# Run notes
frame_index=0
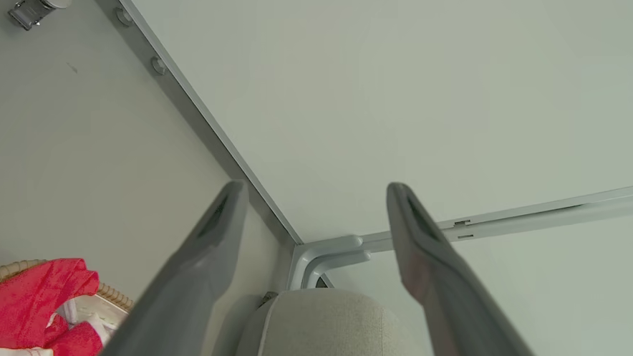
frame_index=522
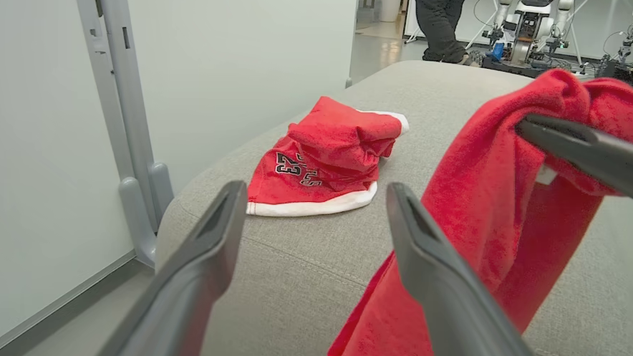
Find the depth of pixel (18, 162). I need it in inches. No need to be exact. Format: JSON {"estimate_in": 19}
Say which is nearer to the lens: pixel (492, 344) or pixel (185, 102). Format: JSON {"estimate": "pixel (492, 344)"}
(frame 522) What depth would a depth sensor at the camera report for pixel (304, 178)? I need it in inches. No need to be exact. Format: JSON {"estimate_in": 17}
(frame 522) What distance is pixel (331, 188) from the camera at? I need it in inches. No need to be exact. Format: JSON {"estimate_in": 16}
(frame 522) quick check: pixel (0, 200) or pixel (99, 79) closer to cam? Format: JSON {"estimate": "pixel (0, 200)"}
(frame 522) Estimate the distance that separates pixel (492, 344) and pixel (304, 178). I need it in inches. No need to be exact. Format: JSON {"estimate_in": 15}
